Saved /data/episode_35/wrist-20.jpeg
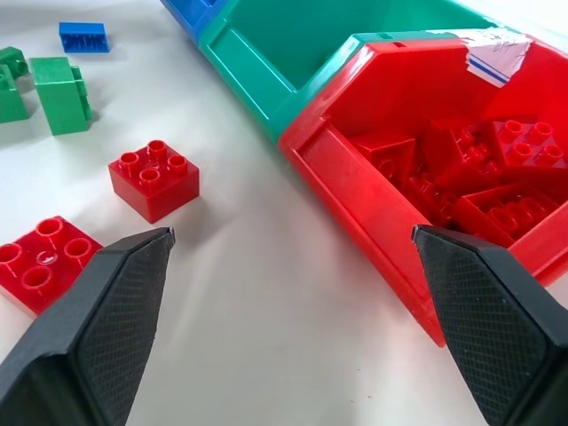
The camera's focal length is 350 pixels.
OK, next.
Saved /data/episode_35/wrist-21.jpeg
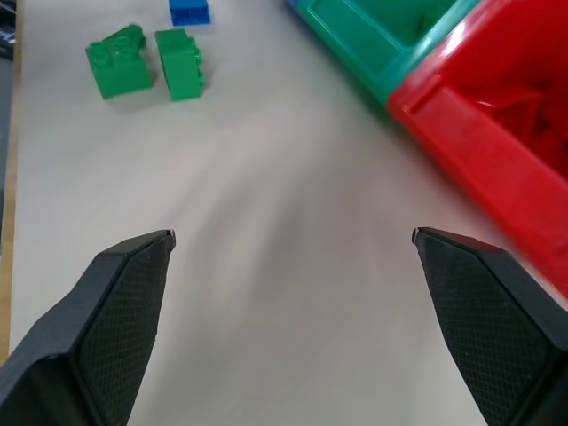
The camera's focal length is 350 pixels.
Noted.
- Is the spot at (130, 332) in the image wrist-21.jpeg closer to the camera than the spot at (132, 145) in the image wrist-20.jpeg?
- Yes.
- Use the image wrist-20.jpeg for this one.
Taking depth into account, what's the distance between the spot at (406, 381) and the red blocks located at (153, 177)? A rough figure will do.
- Around 14 cm.
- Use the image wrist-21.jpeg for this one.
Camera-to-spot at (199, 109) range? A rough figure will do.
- Around 22 cm.
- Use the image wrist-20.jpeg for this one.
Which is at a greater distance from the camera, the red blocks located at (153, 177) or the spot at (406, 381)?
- The red blocks located at (153, 177).
